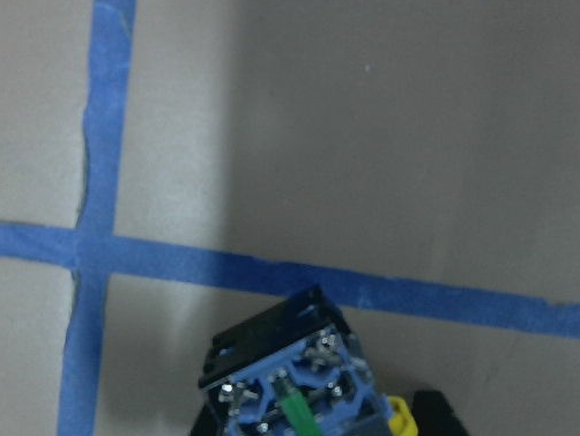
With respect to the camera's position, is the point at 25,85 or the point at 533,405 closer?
the point at 25,85

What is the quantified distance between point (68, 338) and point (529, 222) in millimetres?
126

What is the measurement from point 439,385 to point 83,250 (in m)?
0.103

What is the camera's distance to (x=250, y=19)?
129 mm

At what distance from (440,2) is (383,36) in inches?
0.62

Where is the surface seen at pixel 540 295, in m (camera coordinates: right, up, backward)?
(0.068, -0.021, -0.146)

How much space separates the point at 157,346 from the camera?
14.3 centimetres

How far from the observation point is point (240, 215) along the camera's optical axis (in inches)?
5.41

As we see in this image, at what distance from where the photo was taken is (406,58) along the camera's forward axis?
13.3 cm

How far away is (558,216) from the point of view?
14.2cm

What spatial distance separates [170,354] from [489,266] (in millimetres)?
88

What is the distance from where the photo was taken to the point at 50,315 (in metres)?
0.139

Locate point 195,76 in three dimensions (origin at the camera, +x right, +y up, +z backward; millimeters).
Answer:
(-23, 34, -131)

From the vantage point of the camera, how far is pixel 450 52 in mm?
133

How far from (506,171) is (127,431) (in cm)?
12.4

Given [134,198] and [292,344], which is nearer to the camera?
[292,344]

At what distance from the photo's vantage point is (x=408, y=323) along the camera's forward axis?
14.5cm

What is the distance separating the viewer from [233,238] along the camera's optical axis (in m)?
0.138

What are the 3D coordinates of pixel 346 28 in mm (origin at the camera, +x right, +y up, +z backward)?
(13, 46, -131)

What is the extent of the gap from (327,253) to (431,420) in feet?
0.164
